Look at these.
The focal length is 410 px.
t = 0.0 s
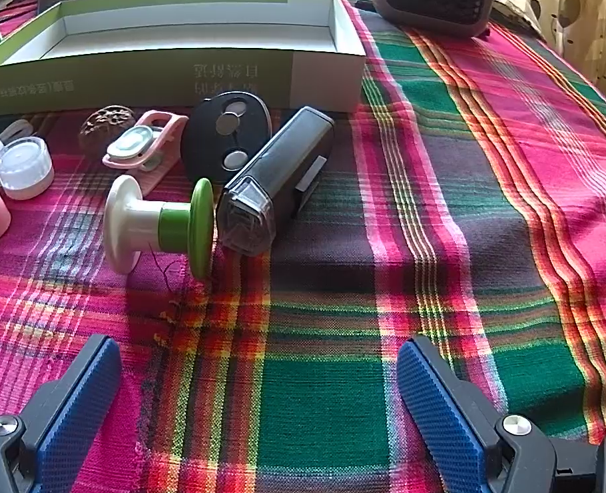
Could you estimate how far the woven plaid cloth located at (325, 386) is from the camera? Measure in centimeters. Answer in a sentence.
From the viewpoint of this photo, the woven plaid cloth located at (325, 386) is 11.7 cm away.
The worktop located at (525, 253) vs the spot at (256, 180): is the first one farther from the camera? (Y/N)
Y
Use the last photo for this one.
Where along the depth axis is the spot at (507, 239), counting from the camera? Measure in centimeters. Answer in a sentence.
From where the picture was taken, the spot at (507, 239) is about 16.0 cm away.
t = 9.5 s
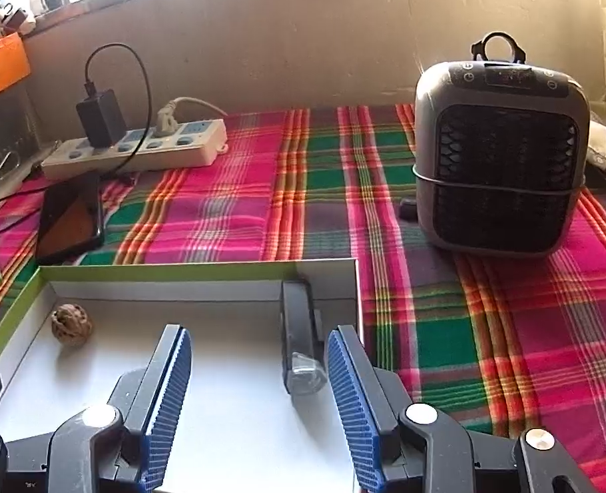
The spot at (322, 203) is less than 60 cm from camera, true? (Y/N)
Y
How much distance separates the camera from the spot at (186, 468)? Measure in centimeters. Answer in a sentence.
The camera's distance to the spot at (186, 468) comes out to 18.5 cm.
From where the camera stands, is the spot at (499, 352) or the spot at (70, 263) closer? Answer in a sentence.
Depth-wise, of the spot at (499, 352) and the spot at (70, 263), the nearer is the spot at (499, 352).
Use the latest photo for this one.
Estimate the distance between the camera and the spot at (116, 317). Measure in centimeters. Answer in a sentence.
The image puts the spot at (116, 317) at a depth of 27.2 cm.
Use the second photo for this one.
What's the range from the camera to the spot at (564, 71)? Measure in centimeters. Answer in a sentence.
The distance between the lens and the spot at (564, 71) is 46.9 cm.
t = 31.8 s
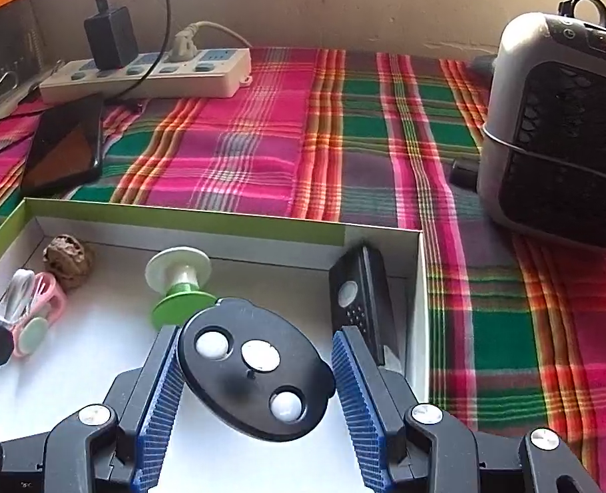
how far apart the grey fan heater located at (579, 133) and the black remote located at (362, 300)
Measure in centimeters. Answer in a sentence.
As the crow flies, the grey fan heater located at (579, 133) to the black remote located at (362, 300) is 14.5 cm.
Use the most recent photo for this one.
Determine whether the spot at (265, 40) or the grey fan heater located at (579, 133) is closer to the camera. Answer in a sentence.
Measured from the camera, the closer of the spot at (265, 40) and the grey fan heater located at (579, 133) is the grey fan heater located at (579, 133).
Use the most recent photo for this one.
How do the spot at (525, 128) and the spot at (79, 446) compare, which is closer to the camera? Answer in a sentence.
Measured from the camera, the closer of the spot at (525, 128) and the spot at (79, 446) is the spot at (79, 446).
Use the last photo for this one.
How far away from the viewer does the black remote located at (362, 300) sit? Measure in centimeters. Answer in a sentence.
As far as I can tell, the black remote located at (362, 300) is 17.4 cm from the camera.
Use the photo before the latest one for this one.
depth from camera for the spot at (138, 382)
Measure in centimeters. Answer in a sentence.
The spot at (138, 382) is at a depth of 8.9 cm.
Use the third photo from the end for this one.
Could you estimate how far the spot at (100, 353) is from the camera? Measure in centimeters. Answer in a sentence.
The distance from the camera to the spot at (100, 353) is 9.7 cm.
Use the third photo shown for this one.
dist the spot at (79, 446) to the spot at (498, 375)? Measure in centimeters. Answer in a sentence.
The actual distance between the spot at (79, 446) and the spot at (498, 375) is close to 17.9 cm.
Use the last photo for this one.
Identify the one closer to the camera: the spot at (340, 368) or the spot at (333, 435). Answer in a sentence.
Of the spot at (340, 368) and the spot at (333, 435), nearest the camera position is the spot at (340, 368).
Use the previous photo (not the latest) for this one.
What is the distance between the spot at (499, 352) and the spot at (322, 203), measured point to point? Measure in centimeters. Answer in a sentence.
From the spot at (499, 352) to the spot at (322, 203) it is 19.8 cm.
